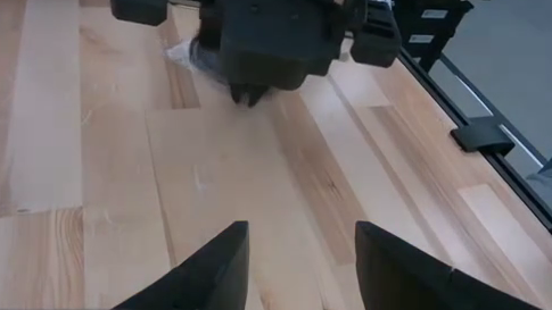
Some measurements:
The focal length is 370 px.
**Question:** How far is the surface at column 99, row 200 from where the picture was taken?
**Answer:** 22.1 centimeters

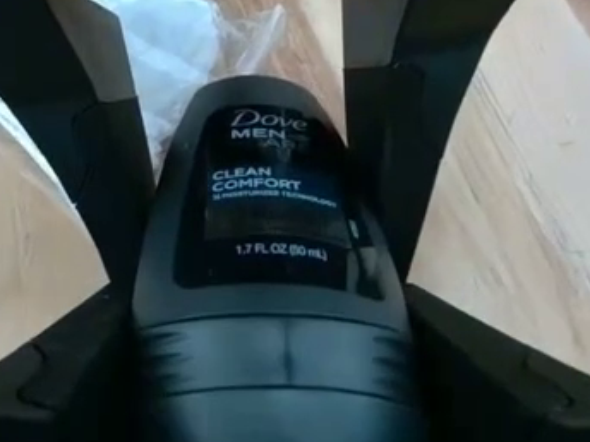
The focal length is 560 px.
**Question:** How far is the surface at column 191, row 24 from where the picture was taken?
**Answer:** 17.2 centimeters

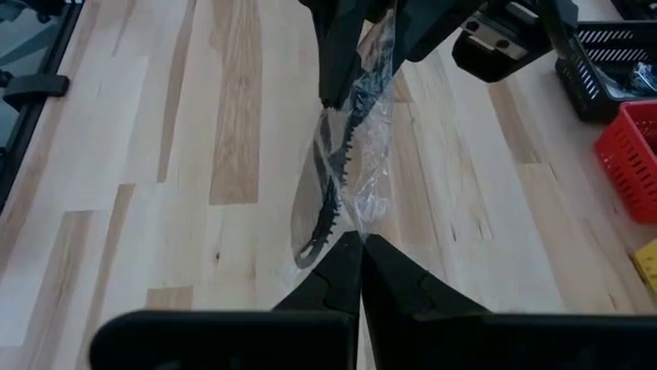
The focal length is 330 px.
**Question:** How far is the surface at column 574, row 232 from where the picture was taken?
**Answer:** 31.5 centimeters

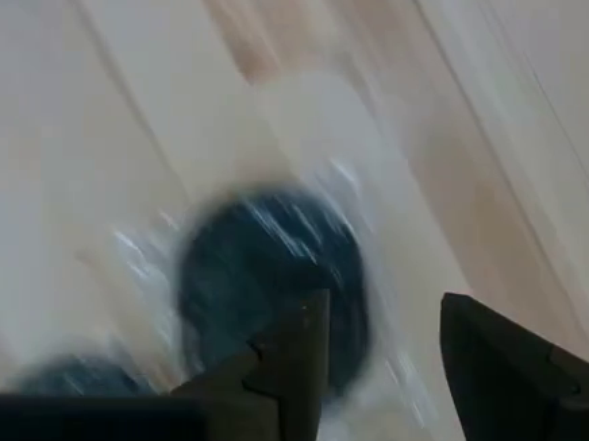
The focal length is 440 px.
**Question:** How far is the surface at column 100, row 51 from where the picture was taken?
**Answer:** 19.1 centimeters

